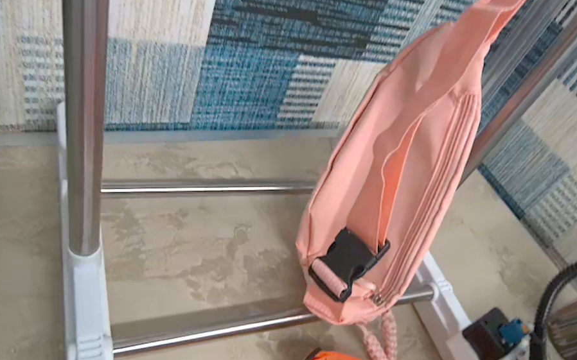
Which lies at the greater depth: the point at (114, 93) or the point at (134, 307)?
Comparing the point at (134, 307) and the point at (114, 93), the more distant object is the point at (114, 93).
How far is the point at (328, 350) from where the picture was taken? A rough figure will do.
The point at (328, 350) has a depth from the camera of 0.43 meters.
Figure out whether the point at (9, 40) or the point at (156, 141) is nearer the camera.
Of the point at (156, 141) and the point at (9, 40), the lower depth value goes to the point at (9, 40).
